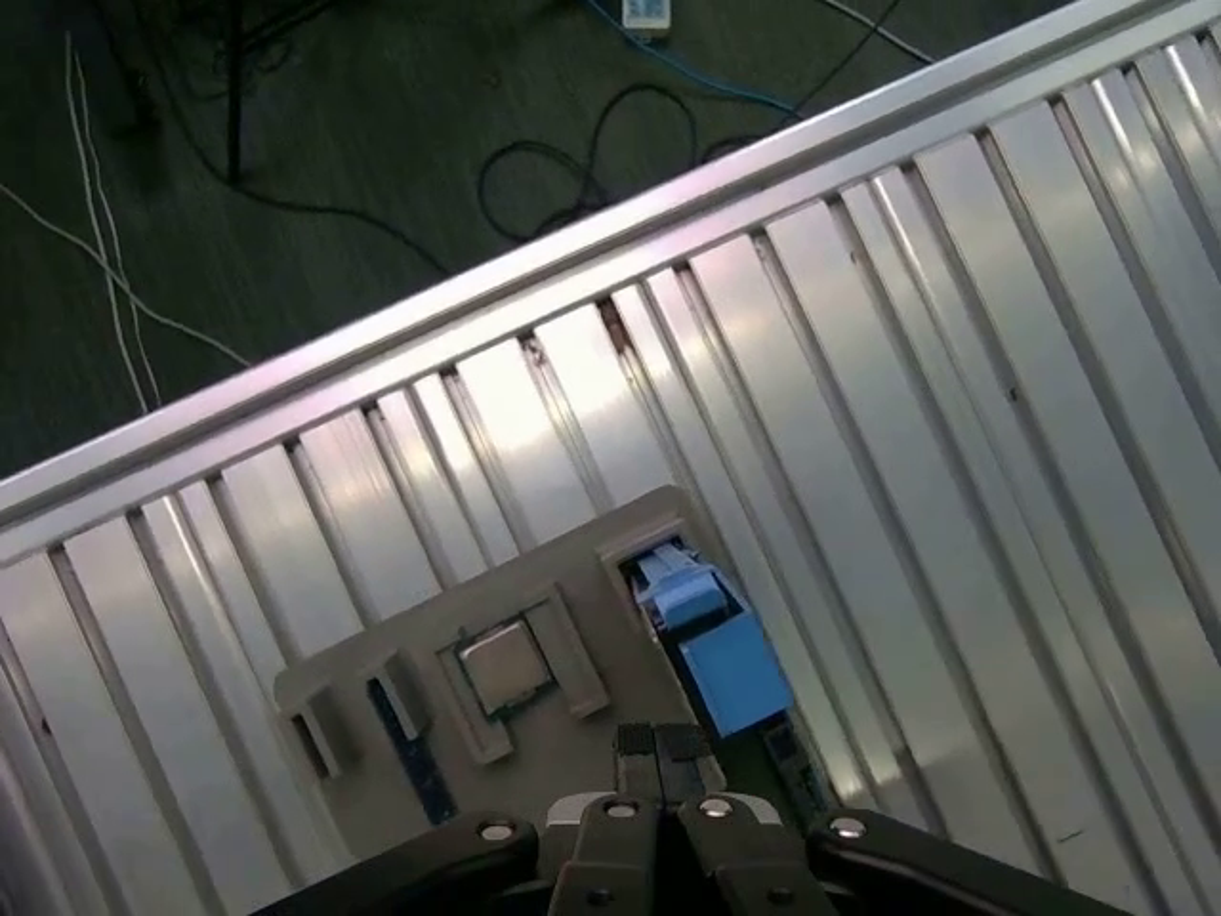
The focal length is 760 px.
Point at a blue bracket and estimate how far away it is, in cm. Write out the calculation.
Location: (731, 659)
Endpoints: (682, 652), (752, 609)
Size in the image = √((752 - 682)² + (652 - 609)²) = 82 px
Physical size ≈ 2.1 cm
Distance = focal length · physical size / size in the image = 760 · 2.1 / 82 = 19.5 cm
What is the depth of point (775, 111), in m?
1.220
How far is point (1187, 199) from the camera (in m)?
0.364
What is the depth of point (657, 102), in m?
1.214
